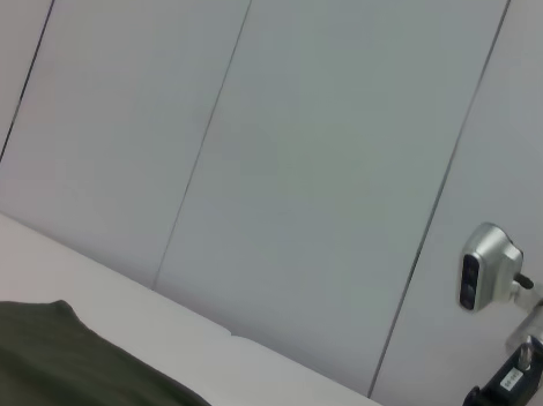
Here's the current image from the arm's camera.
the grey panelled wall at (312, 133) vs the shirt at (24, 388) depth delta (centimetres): 44
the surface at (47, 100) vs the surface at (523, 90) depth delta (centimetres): 34
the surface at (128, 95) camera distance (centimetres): 117
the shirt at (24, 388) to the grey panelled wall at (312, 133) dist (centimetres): 57
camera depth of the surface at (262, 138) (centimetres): 105
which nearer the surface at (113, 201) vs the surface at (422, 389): surface at (422, 389)
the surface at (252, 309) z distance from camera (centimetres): 104
